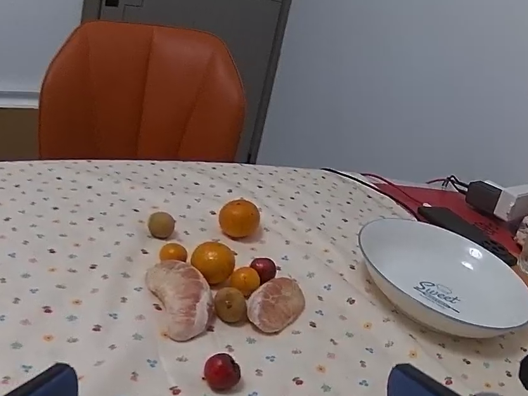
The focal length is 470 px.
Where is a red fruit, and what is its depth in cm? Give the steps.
Position in the image: (221, 371)
Endpoints: (210, 356), (232, 387)
Apparent span = sqrt((232 - 210)^2 + (387 - 356)^2) = 38 px
Real span ≈ 2.6 cm
Distance from the camera = focal length * real span / apparent span = 470 * 2.6 / 38 = 32.2 cm
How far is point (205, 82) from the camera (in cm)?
108.4
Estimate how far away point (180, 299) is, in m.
0.372
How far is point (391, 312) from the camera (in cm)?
44.0
